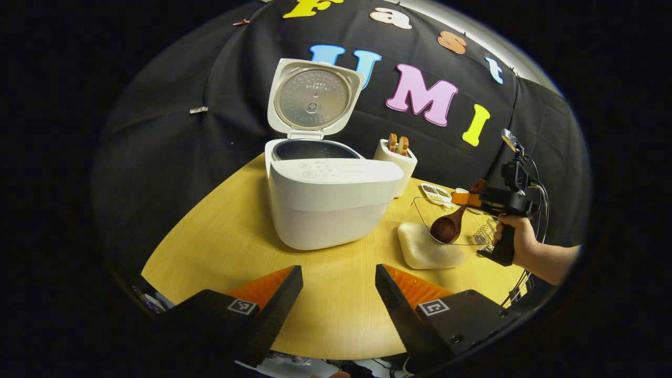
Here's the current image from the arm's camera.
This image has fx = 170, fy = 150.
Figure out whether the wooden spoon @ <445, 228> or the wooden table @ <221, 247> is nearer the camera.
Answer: the wooden table
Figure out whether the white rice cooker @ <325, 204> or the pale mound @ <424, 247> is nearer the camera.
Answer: the white rice cooker
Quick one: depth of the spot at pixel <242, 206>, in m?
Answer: 0.387 m
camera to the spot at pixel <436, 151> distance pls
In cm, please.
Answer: 77.3 cm
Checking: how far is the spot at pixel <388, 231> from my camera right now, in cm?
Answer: 41.5 cm
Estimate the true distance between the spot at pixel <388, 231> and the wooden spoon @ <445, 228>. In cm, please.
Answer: 15.1 cm
